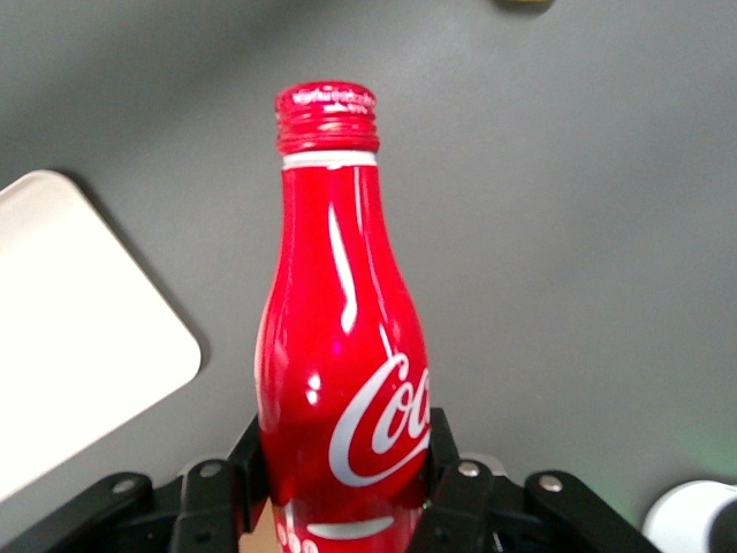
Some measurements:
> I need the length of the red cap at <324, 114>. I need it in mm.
Approx. 25 millimeters.
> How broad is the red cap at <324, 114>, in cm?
Approx. 1.6 centimeters.
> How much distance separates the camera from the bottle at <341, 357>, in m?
Approx. 0.107 meters.
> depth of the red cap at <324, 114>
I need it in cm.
Approx. 10.7 centimeters.
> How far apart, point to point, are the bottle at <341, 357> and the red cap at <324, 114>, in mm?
Approx. 59 millimeters.
